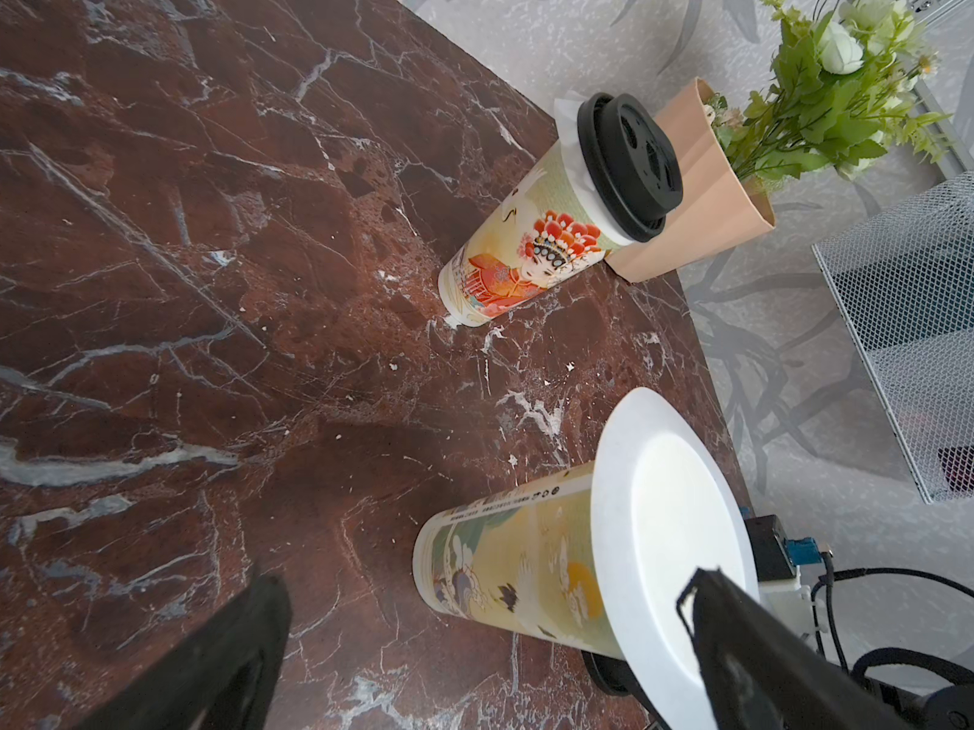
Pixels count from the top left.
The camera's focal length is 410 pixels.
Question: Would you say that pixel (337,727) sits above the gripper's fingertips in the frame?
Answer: no

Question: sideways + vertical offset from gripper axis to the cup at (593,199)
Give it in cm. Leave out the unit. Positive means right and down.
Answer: [6.3, -6.0]

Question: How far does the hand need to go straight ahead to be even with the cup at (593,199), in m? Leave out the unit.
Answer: 0.194

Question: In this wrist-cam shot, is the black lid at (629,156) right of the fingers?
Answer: yes

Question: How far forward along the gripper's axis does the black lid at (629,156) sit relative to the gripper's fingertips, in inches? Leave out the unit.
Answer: 7.4

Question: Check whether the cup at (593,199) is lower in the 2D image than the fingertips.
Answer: no

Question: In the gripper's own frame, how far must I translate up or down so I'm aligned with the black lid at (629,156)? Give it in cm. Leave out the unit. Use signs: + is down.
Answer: -8.2

